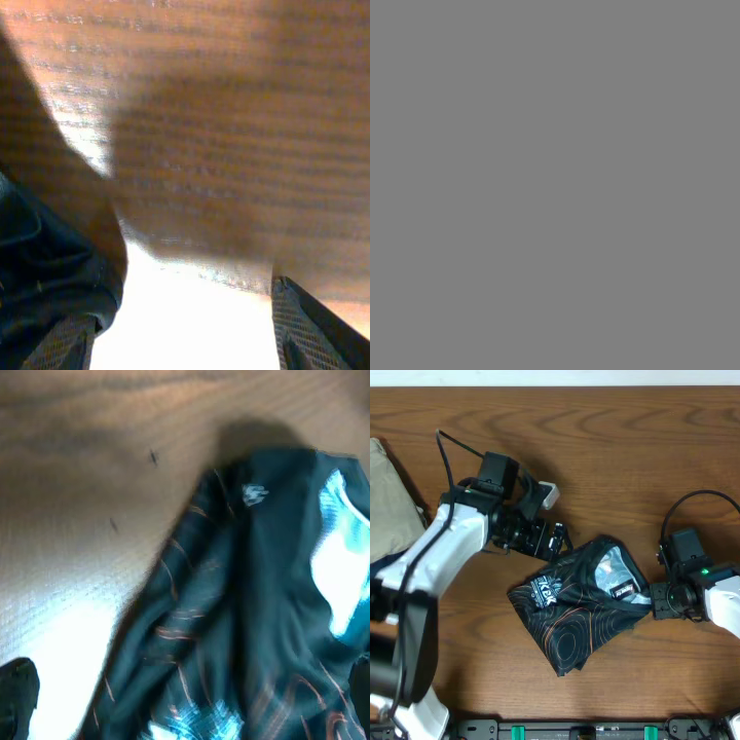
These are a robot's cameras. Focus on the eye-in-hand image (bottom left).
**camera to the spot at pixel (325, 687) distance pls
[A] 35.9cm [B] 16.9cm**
[B] 16.9cm

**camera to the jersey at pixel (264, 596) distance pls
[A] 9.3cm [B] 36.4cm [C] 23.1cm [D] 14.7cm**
[D] 14.7cm

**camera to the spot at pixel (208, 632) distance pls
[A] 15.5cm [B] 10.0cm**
[A] 15.5cm

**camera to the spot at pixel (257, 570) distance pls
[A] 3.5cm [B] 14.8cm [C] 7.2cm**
[B] 14.8cm

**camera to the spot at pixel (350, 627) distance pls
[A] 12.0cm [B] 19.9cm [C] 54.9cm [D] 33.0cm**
[B] 19.9cm

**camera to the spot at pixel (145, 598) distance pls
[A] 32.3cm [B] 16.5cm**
[B] 16.5cm

